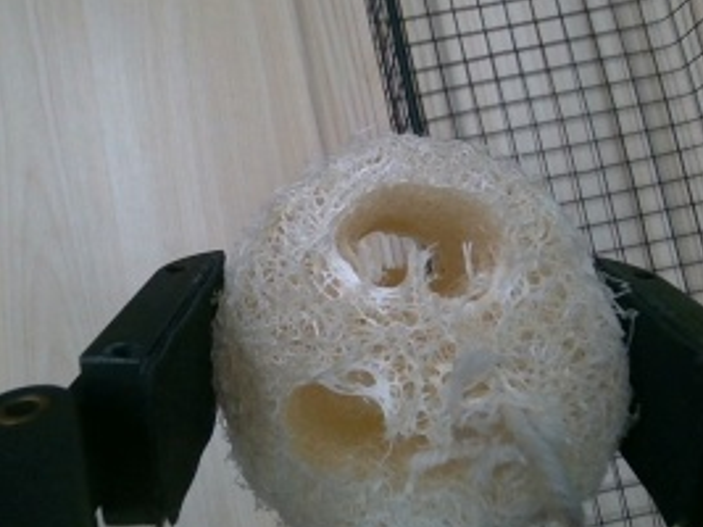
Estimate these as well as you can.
1. In this picture, how far from the camera is point <330, 283> (inches)? Round it.
3 inches
2. Under 7 inches from the camera, point <322, 212>?
1. No
2. Yes
2
3. Tell me how far into the scene point <475, 61> sits, measured from the camera.
1. 6 inches
2. 11 inches
2
4. Hey, which is nearer the camera, point <475, 243> or point <588, 90>?
1. point <588, 90>
2. point <475, 243>
2
5. Estimate how far from the lens point <588, 72> is.
1. 11 inches
2. 19 inches
1
